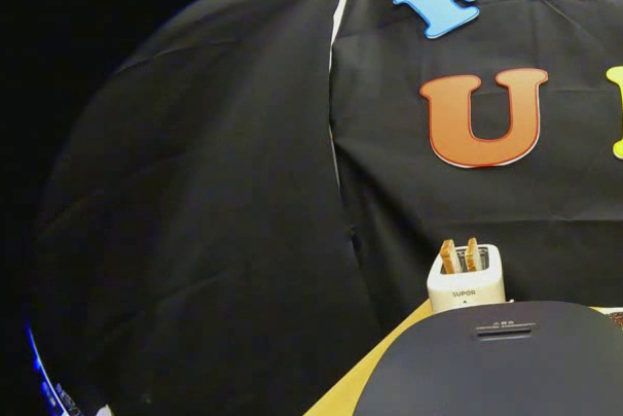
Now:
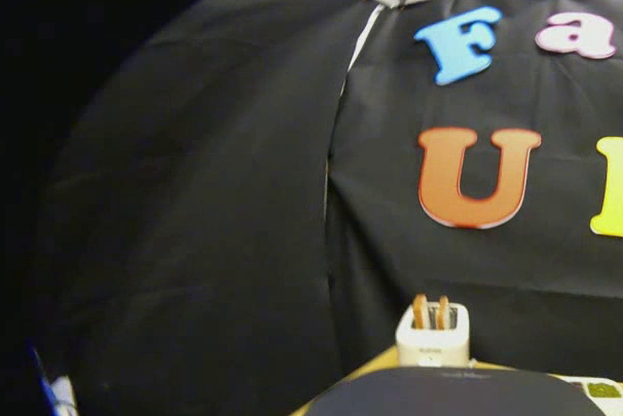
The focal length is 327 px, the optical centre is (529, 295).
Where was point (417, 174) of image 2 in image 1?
[425, 124]
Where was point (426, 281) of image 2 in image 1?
[451, 226]
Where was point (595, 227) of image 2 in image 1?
[619, 152]
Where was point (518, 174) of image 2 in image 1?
[530, 109]
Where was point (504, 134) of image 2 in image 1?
[508, 74]
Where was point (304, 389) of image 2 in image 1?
[347, 356]
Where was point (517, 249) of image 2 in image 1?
[541, 182]
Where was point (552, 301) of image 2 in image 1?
[585, 232]
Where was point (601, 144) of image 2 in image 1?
[611, 73]
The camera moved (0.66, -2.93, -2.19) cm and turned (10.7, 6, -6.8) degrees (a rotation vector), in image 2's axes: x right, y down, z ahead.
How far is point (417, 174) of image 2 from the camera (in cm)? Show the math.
Match in image 1: (425, 124)
Lens distortion: too large to triangulate
Estimated depth ≈ 78.9 cm
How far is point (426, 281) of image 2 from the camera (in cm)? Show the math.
Match in image 1: (451, 226)
Lens distortion: too large to triangulate
Estimated depth ≈ 83.0 cm
